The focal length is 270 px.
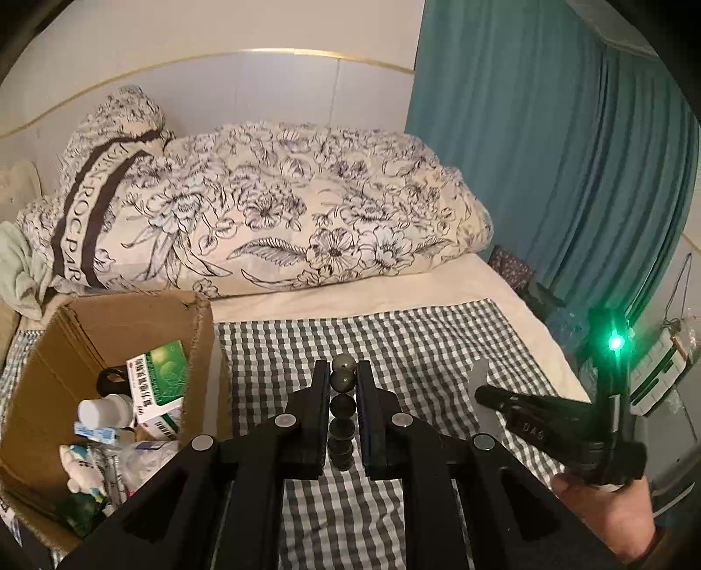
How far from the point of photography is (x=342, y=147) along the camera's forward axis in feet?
2.078

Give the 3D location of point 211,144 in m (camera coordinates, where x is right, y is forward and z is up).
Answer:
(-0.310, 0.517, 0.377)

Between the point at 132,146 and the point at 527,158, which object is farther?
the point at 527,158

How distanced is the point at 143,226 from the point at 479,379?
1.720ft

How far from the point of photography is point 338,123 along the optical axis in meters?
0.952

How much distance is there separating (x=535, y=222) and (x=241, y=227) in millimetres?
1954

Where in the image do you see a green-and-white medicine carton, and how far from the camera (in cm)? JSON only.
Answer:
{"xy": [160, 381], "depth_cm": 23.1}

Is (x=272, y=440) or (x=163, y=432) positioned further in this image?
(x=163, y=432)

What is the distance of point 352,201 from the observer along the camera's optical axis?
531 mm

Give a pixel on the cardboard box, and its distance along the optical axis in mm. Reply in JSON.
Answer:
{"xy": [200, 333], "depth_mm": 213}

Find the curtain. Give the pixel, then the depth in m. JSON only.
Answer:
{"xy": [547, 145], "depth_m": 1.114}

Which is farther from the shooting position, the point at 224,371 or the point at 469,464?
the point at 224,371

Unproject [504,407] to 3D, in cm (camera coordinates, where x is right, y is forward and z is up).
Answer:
(13.5, 18.0, -8.7)

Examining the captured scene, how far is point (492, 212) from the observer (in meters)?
1.428

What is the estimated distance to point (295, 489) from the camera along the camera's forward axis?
0.242 m

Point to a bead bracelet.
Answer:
[342, 405]

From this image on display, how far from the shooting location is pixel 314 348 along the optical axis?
0.406m

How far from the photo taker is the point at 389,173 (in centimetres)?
59.7

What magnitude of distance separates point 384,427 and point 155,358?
0.285 metres

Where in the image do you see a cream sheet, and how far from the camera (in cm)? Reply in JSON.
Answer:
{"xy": [350, 293], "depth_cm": 51.6}

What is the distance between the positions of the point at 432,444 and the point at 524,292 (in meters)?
2.066

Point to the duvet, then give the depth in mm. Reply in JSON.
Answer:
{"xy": [306, 210], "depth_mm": 478}

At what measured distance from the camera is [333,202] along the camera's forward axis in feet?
1.650
